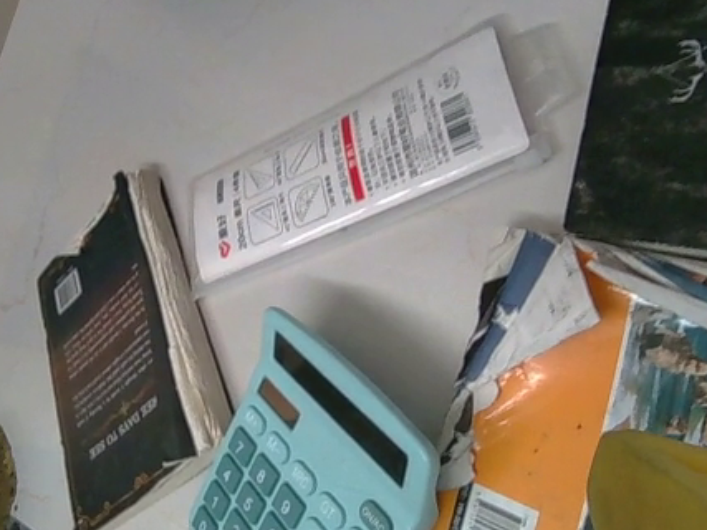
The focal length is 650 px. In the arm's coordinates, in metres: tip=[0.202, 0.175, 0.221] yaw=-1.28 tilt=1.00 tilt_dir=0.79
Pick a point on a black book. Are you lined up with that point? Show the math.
Black book: at (701, 158)
Going straight down, the gripper lands at: (610, 470)
Error right in the picture ≈ 0.051 m
Error up in the picture ≈ 0.111 m
Picture right, in the arm's axes = (cos(yaw), sin(yaw)) = (cos(-1.28), sin(-1.28)) = (0.287, -0.958)
Picture up, in the arm's axes = (-sin(yaw), cos(yaw)) = (0.958, 0.287)
Move = error right × picture right + error up × picture up = 0.051 × (0.287, -0.958) + 0.111 × (0.958, 0.287) = (0.121, -0.017) m
New position = tip + move = (0.202, 0.175) + (0.121, -0.017) = (0.323, 0.158) m
Length of the move = √(0.121² + (-0.017)²) = 0.122 m
Lined up (within 0.02 m)? 0.122 ≥ 0.02, so no
